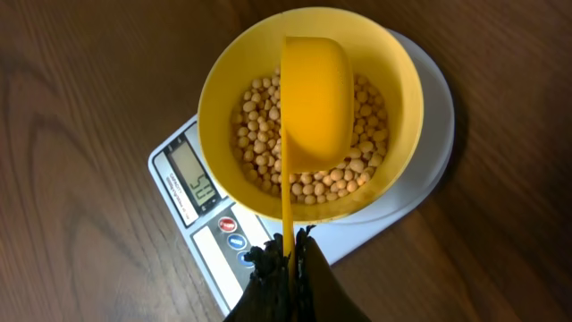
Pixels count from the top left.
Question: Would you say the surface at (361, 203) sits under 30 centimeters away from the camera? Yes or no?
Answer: Yes

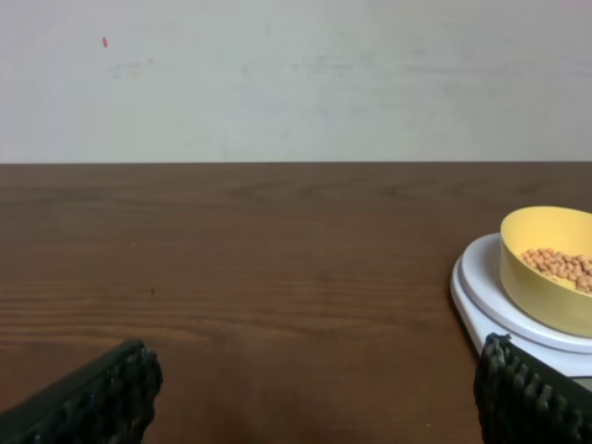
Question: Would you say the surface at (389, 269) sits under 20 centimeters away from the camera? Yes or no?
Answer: No

